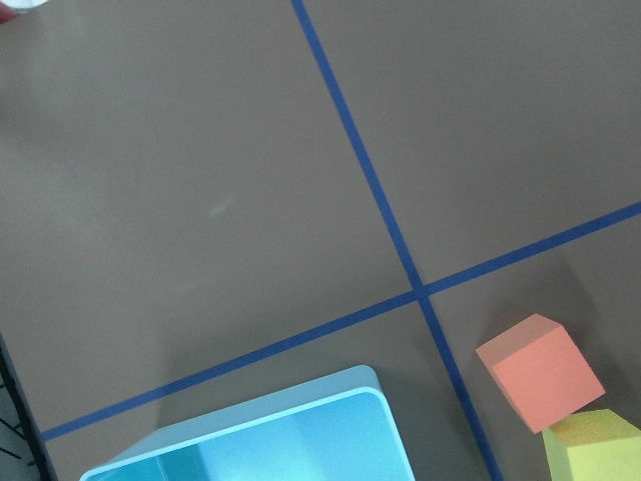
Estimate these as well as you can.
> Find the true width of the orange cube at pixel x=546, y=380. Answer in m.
0.063 meters.
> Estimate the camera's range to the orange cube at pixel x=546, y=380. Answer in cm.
35.6 centimeters.
